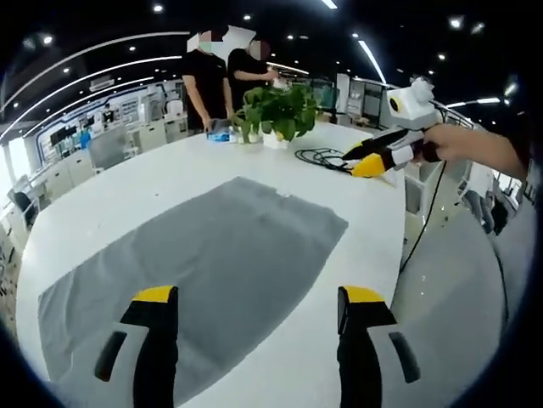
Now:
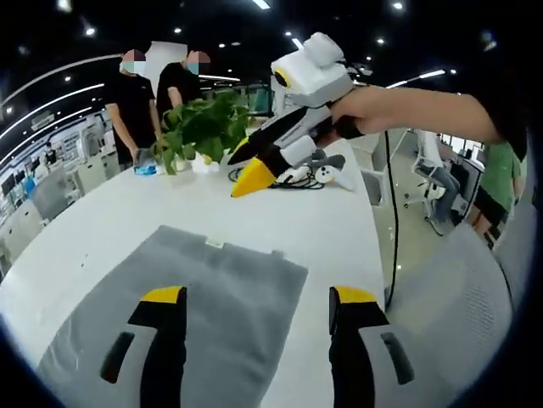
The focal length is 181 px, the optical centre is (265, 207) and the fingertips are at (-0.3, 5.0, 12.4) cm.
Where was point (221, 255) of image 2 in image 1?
[287, 201]
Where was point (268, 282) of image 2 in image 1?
[320, 224]
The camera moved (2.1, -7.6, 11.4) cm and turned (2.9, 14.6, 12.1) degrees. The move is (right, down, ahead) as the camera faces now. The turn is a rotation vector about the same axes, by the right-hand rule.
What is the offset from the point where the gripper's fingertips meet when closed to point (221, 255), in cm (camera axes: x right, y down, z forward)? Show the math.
Match in image 1: (287, 201)
Lens distortion: too large to triangulate
Depth by eye ~ 30.6 cm
Right of the camera ~ -7.8 cm
Down from the camera ~ 8.5 cm
From the fingertips = (right, down, depth) - fingertips = (-7.8, 8.5, 30.6) - (-0.3, 5.0, 12.4) = (-7.5, 3.5, 18.2) cm
Would the fingertips close on that exact spot? no
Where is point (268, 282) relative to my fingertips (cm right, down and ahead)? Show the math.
Match in image 1: (320, 224)
Lens distortion: too large to triangulate
Depth by eye ~ 25.9 cm
Right of the camera ~ 0.4 cm
Down from the camera ~ 11.5 cm
From the fingertips = (right, down, depth) - fingertips = (0.4, 11.5, 25.9) - (-0.3, 5.0, 12.4) = (0.7, 6.5, 13.5) cm
Would the fingertips close on that exact spot? no
